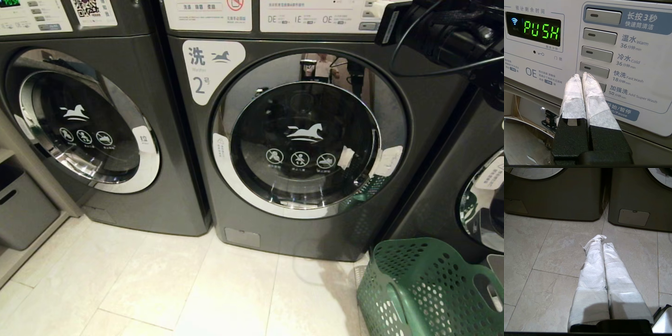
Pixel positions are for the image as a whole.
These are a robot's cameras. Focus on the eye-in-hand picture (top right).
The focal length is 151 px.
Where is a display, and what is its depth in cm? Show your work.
Position in the image: (541, 30)
Edges: (531, 40), (535, 15)
Size in pixels = sqrt((535 - 531)**2 + (40 - 15)**2) = 25 px
Actual size ~ 2.7 cm
Depth = focal length * actual size / size in pixels = 151 * 2.7 / 25 = 16.3 cm
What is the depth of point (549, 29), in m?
0.161
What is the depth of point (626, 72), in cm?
14.1
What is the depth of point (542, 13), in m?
0.155
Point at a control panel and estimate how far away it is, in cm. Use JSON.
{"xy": [652, 58], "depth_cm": 12.6}
